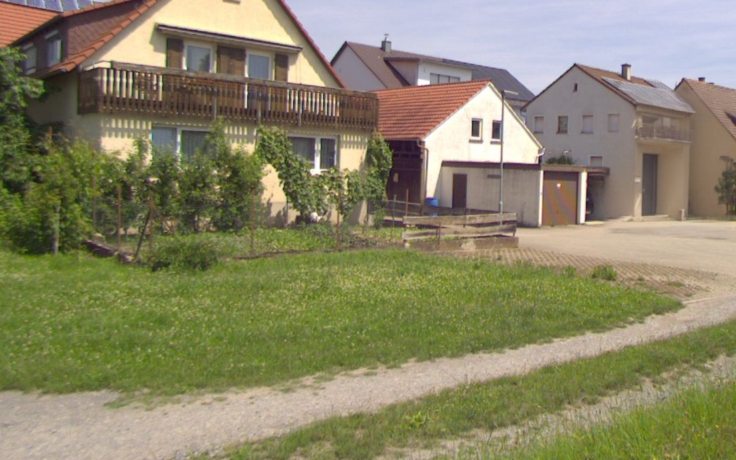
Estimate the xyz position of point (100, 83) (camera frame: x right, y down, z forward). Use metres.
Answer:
(-7.79, -4.20, 20.52)

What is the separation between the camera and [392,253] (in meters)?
14.0

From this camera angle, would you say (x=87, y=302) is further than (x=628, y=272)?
No

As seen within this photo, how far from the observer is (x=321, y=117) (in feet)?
73.3

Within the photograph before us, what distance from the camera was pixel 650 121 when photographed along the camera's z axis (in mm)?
41249

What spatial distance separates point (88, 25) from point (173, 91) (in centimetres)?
461

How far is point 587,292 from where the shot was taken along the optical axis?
9892mm

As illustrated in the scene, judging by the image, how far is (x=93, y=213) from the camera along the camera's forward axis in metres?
15.6

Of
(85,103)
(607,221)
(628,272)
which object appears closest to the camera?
(628,272)

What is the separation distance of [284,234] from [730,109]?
48146 millimetres

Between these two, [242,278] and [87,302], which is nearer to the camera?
[87,302]

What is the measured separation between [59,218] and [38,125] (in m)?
7.84

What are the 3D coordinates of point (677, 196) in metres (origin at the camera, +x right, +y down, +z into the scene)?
(18.03, -1.80, 36.67)

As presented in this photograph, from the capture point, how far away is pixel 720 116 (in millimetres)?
50428

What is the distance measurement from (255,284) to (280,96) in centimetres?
1191

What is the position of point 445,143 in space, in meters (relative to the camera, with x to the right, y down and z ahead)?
(3.67, -3.90, 30.81)

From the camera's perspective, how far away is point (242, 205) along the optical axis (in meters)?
19.3

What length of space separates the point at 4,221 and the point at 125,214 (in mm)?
2557

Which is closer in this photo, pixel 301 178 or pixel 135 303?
pixel 135 303

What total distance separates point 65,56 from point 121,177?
253 inches

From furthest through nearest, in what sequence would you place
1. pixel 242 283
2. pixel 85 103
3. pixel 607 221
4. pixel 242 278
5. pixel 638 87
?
pixel 638 87, pixel 607 221, pixel 85 103, pixel 242 278, pixel 242 283

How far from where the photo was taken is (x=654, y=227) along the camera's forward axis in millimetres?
28013

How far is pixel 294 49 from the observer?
77.8 ft
